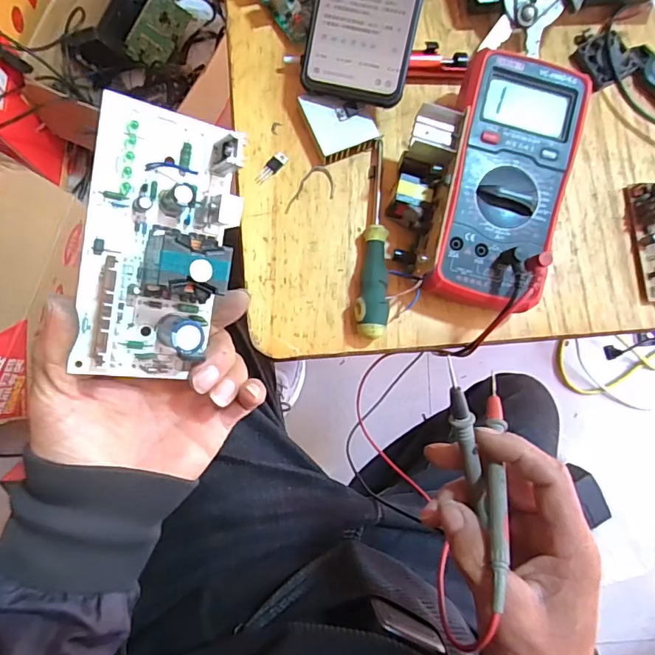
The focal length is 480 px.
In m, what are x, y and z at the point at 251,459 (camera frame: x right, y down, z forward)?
(-0.068, 0.117, 0.426)

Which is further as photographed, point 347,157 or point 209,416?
point 347,157

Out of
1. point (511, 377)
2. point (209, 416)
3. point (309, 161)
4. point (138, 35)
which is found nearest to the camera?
point (209, 416)

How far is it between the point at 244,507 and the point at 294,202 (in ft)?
0.873

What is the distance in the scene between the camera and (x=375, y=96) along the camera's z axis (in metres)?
0.358

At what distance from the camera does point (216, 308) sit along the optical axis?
0.287m

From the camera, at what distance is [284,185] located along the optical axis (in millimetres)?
373

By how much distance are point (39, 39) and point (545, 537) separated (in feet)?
3.049

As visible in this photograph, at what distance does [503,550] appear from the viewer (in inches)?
10.00

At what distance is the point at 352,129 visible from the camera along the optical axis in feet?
1.199

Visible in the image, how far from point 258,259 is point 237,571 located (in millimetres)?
261

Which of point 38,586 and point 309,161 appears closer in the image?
point 38,586

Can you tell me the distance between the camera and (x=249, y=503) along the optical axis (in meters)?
0.425

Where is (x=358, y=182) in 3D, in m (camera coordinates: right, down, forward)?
(0.024, -0.115, 0.379)

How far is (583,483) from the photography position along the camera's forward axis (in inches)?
34.37

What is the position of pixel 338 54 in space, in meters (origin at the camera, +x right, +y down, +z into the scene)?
(0.008, -0.202, 0.353)

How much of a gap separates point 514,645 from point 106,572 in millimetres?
226

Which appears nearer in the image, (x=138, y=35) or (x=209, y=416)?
(x=209, y=416)

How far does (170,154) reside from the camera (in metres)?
0.263

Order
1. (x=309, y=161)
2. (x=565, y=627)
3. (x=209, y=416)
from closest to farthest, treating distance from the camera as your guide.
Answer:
(x=565, y=627), (x=209, y=416), (x=309, y=161)

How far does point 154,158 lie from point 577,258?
324 millimetres

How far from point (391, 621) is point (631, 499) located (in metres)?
0.978

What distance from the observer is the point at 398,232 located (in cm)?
37.4
